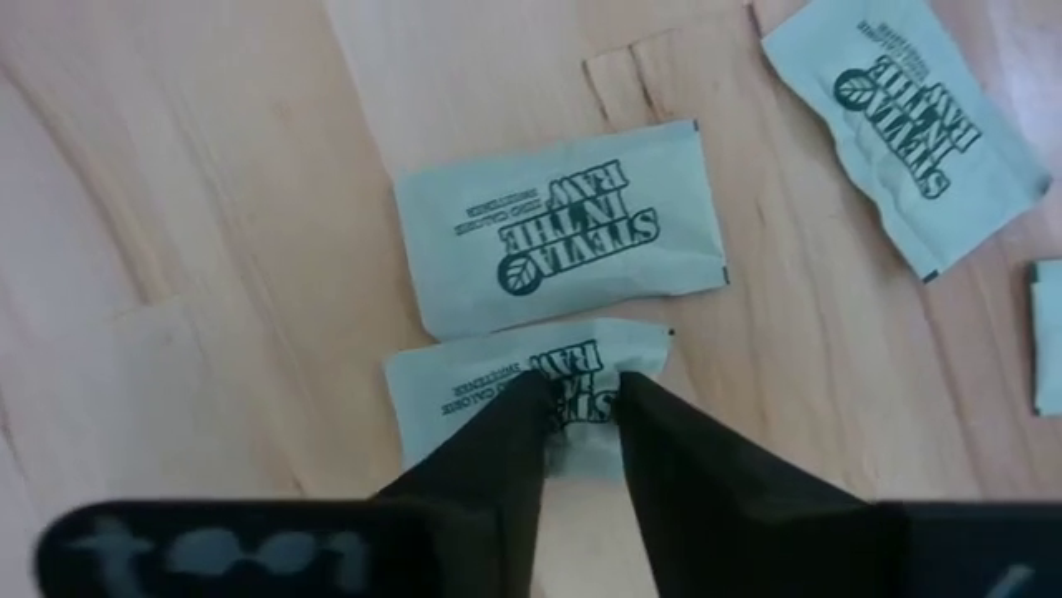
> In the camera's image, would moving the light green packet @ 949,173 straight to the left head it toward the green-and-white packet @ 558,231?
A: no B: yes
B
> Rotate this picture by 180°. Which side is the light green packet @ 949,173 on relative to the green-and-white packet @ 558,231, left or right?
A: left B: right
A
